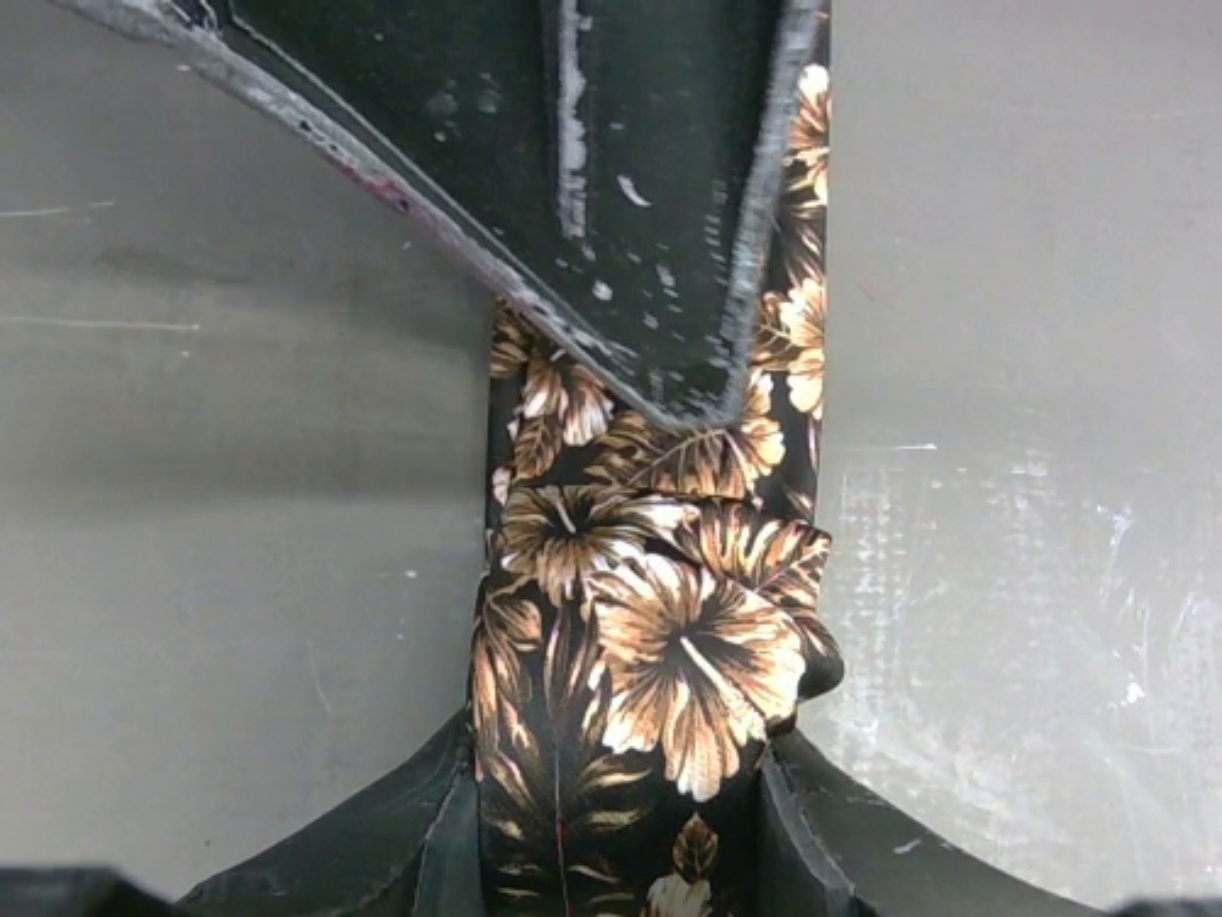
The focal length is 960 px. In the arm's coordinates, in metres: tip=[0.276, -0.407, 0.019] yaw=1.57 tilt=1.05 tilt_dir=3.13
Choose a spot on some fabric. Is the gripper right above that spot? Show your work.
Fabric: at (650, 640)
Spot straight below the gripper: (623, 709)
Gap right in the image ~ 0.003 m
Gap up in the image ~ 0.005 m
Image right, in the arm's axes = (cos(yaw), sin(yaw)) = (cos(1.57), sin(1.57)) = (0.001, 1.000)
Image up, in the arm's axes = (-sin(yaw), cos(yaw)) = (-1.000, 0.001)
Move = gap right * image right + gap up * image up = 0.003 * (0.001, 1.000) + 0.005 * (-1.000, 0.001) = (-0.005, 0.003) m
Goal = tip + move = (0.276, -0.407) + (-0.005, 0.003) = (0.271, -0.404) m
Distance to move = sqrt((-0.005)**2 + 0.003**2) = 0.006 m
Lined up (within 0.02 m)? 0.006 < 0.02, so yes
